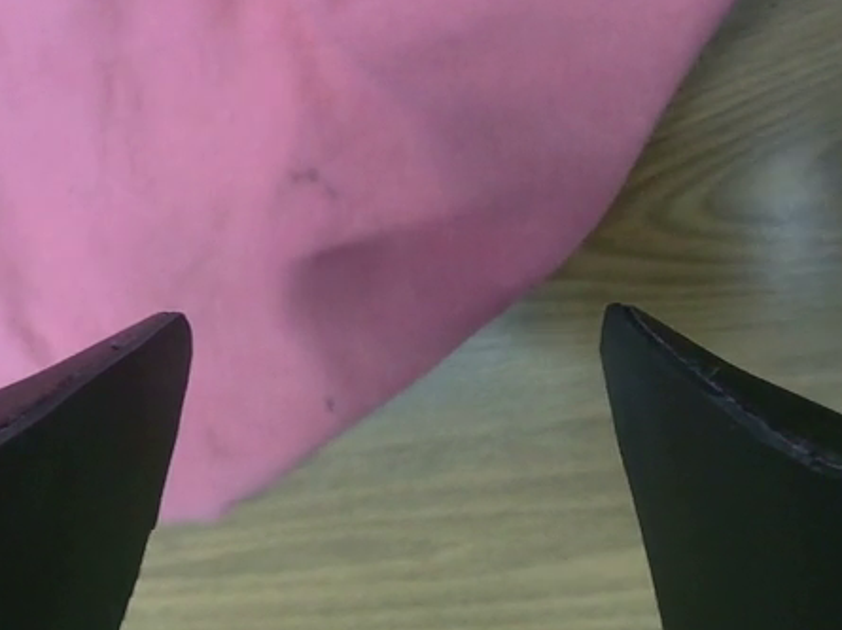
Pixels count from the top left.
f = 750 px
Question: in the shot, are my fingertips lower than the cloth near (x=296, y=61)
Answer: yes

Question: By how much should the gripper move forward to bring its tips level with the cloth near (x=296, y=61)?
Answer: around 5.9 cm

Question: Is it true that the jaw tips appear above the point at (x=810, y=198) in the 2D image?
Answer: no

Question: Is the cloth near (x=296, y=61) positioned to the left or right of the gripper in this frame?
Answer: left

